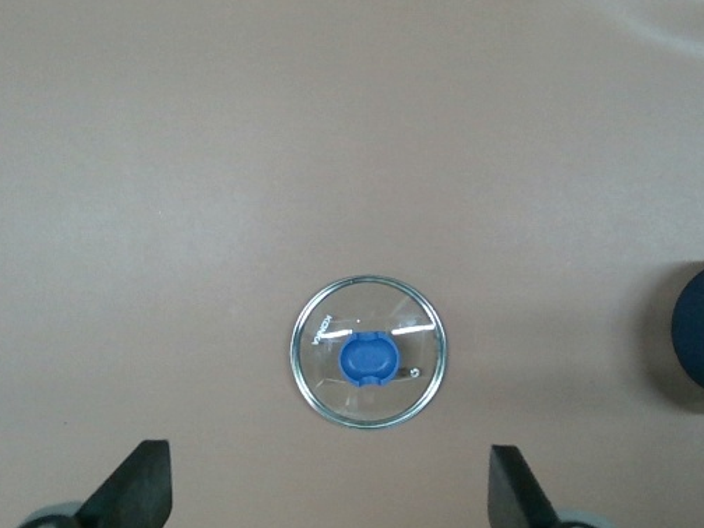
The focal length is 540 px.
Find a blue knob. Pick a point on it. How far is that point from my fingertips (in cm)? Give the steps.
Where the fingertips would meet: at (330, 476), depth ≈ 16.4 cm
Blue knob: at (368, 356), depth ≈ 55.2 cm
Forward = object depth - fingertip depth = 55.2 - 16.4 = 38.8 cm
Right of the fingertips ≈ 1.4 cm
Down from the fingertips ≈ 2.5 cm
Straight-line distance = sqrt(forward^2 + right^2 + down^2) = sqrt(38.8^2 + 1.4^2 + 2.5^2) = 38.9 cm
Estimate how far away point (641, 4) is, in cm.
61.6
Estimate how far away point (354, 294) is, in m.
0.608
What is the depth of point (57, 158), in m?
0.601
